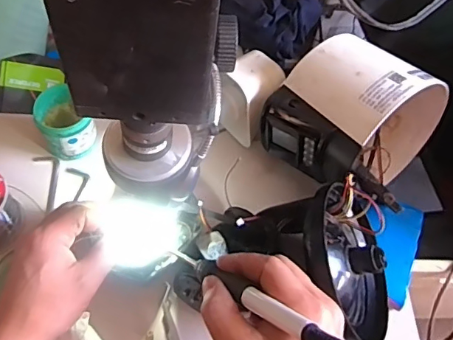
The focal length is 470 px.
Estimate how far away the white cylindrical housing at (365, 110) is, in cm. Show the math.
Opposite edges: (317, 45), (421, 149)
Actual size ≈ 14.9 cm
Apparent size = √((421 − 317)² + (149 − 45)²) = 147 px
Depth = focal length × actual size / apparent size = 470 × 14.9 / 147 = 47.6 cm
